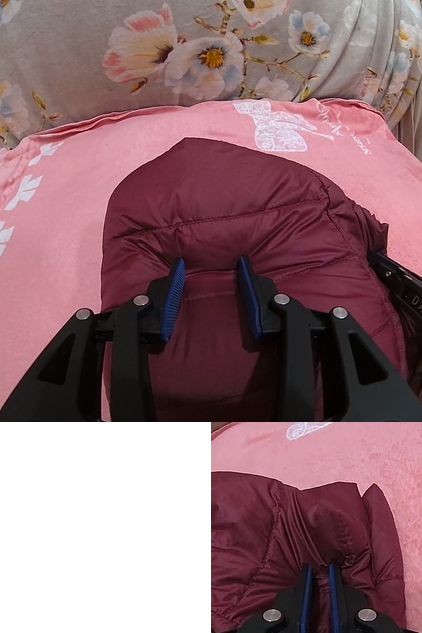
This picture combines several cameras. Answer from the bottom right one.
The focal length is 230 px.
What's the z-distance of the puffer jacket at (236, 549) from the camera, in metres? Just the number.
0.123
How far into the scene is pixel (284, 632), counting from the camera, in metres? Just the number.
0.073
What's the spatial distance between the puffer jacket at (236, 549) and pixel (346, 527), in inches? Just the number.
2.5
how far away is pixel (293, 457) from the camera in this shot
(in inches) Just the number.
11.2
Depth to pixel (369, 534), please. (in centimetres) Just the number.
12.8
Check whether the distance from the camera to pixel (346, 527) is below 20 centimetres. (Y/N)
Y
